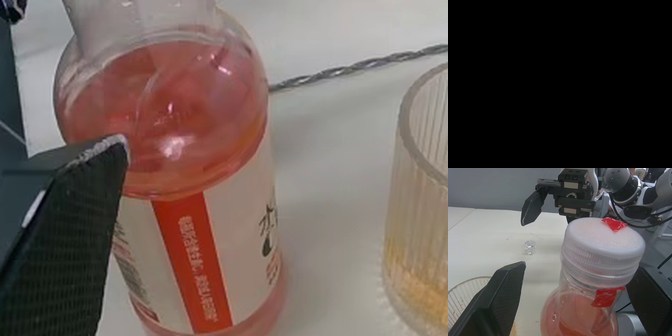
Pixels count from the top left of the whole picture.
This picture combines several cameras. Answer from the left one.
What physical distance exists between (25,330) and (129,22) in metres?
0.088

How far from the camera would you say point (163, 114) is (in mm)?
154

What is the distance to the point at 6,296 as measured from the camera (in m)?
0.064

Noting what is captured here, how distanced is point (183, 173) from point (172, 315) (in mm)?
74

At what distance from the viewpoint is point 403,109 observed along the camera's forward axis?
0.649 feet

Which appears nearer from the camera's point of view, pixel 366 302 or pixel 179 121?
pixel 179 121

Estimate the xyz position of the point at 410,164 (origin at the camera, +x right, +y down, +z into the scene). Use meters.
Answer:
(0.059, -0.001, 0.189)

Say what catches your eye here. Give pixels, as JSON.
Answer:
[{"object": "long spoon", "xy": [425, 54]}]

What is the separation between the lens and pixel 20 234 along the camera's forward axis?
68mm

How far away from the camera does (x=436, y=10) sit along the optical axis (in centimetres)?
37.0

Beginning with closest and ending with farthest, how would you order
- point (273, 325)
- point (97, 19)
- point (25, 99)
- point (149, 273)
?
point (97, 19) → point (149, 273) → point (273, 325) → point (25, 99)

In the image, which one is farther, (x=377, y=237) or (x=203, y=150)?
(x=377, y=237)

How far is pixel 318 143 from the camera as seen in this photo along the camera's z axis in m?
0.308

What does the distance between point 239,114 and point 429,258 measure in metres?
0.089

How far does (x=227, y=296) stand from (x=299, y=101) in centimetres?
14.7

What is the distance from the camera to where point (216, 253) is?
0.622ft

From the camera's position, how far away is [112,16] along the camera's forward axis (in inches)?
5.46

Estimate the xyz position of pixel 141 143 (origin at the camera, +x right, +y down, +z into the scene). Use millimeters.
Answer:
(-20, -7, 156)
